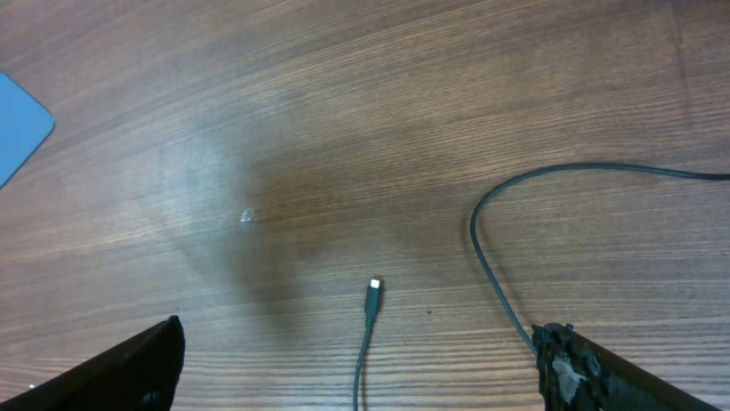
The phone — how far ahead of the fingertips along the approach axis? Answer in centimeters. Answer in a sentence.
That'd be 11 centimetres.
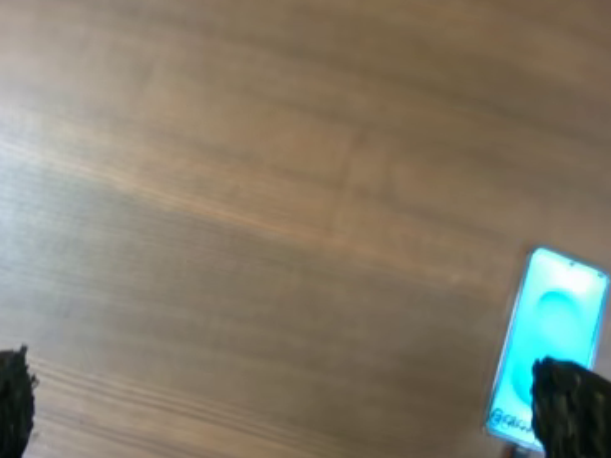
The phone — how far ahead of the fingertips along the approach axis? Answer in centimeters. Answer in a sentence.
That'd be 26 centimetres.
